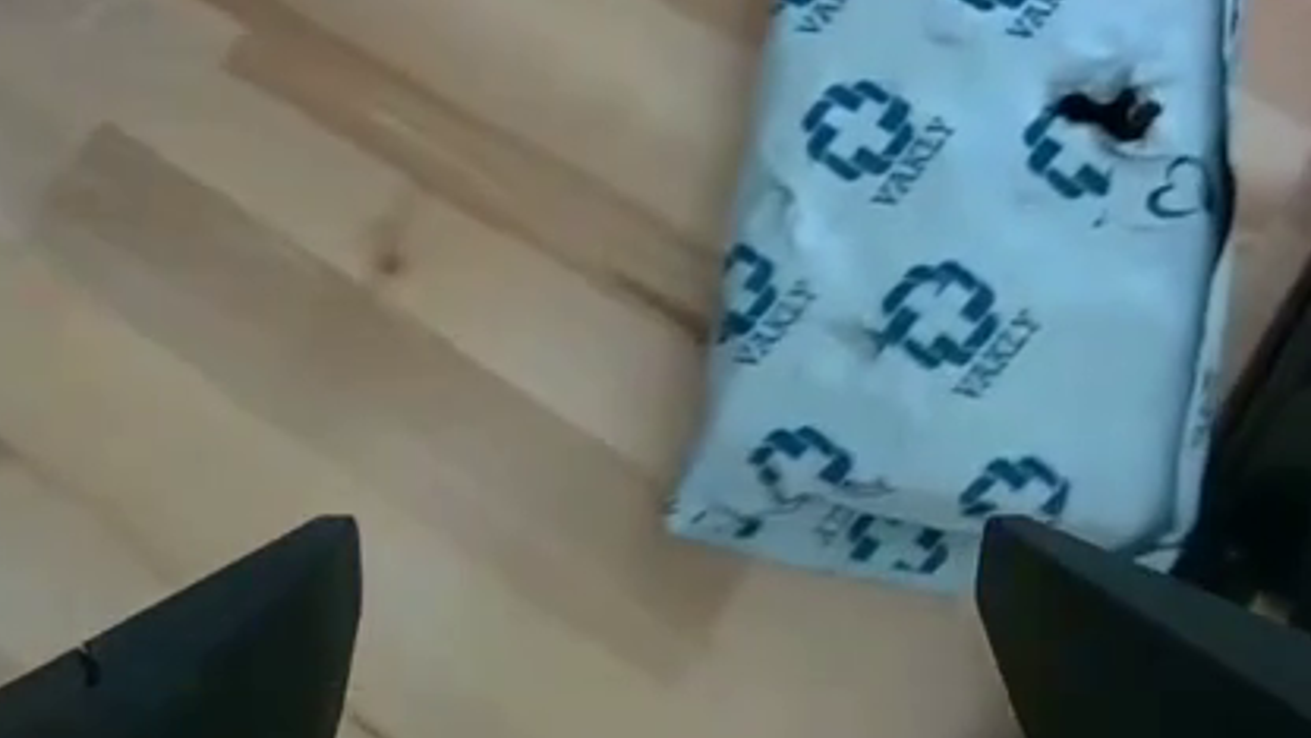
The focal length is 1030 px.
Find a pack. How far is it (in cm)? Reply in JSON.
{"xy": [969, 275], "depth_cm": 23.2}
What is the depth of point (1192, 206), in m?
0.227
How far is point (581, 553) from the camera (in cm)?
27.1
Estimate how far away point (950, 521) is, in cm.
23.5
